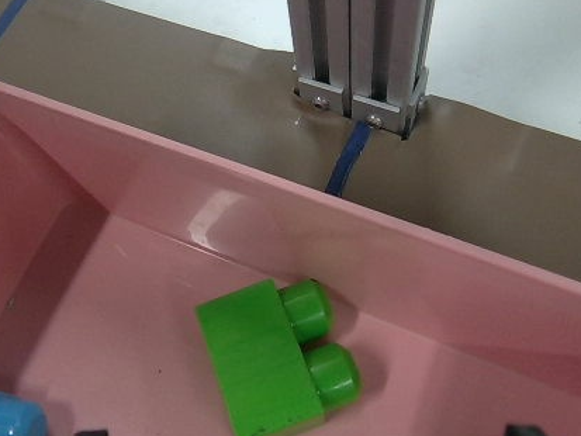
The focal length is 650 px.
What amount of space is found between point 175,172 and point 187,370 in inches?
4.18

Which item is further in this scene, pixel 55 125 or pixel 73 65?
pixel 73 65

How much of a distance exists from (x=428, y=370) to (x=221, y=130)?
0.169 metres

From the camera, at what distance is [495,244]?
32.9cm

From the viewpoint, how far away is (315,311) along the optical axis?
0.294 meters

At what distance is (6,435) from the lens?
284mm

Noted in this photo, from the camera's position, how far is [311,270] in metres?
0.301

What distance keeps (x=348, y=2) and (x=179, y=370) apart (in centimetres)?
18.7

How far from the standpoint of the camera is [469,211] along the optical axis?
1.103ft

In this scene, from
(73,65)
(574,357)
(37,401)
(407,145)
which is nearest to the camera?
(574,357)

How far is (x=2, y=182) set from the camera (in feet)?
1.003

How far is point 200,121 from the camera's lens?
372 mm

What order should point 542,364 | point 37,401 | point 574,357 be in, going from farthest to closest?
point 37,401, point 542,364, point 574,357

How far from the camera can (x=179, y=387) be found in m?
0.314

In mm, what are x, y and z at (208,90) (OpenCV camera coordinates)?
(-48, -74, 379)

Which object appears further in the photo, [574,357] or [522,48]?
[522,48]

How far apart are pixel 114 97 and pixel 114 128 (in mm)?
142

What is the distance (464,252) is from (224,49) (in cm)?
22.3

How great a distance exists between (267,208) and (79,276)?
0.135 metres

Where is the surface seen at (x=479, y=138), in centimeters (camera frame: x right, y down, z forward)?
(9.9, -4.2, 35.1)

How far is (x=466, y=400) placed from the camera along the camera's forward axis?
299 mm

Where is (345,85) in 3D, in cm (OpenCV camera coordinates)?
(2.8, -6.7, 33.3)

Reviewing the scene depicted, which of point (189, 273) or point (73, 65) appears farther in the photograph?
point (73, 65)
